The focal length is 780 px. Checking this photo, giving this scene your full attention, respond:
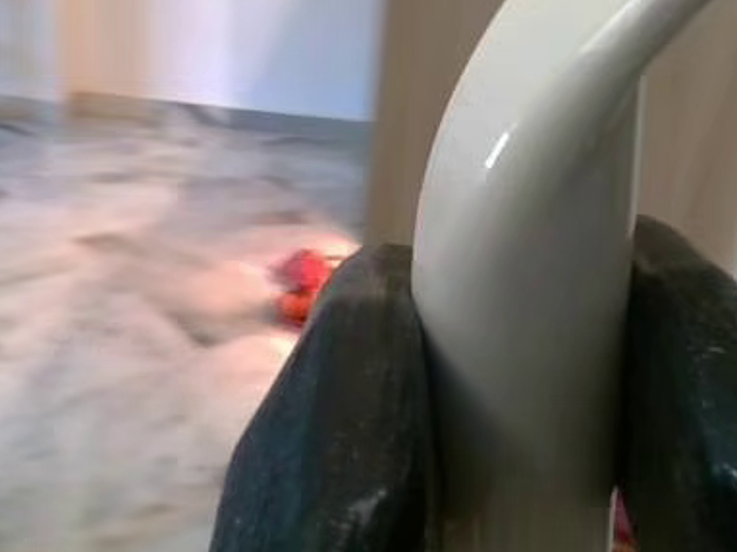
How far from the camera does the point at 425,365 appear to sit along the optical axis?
0.232 feet

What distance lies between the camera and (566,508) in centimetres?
7.7

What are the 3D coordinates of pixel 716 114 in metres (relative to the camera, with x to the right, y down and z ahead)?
(0.370, -0.171, 0.797)

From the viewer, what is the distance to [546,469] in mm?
74

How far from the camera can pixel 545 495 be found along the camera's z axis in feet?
0.248

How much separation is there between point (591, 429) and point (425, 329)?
0.018 metres

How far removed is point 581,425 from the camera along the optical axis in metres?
0.072

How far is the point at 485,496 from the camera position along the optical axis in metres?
0.075

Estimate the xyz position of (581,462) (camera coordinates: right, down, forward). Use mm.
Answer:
(21, 18, 74)

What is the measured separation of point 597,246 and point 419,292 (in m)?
0.017

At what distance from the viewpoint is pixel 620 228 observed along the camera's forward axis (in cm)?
6.6

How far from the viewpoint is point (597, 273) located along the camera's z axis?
0.217 feet

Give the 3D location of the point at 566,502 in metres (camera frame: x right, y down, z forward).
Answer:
(0.020, 0.023, 0.077)

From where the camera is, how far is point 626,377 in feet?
0.237
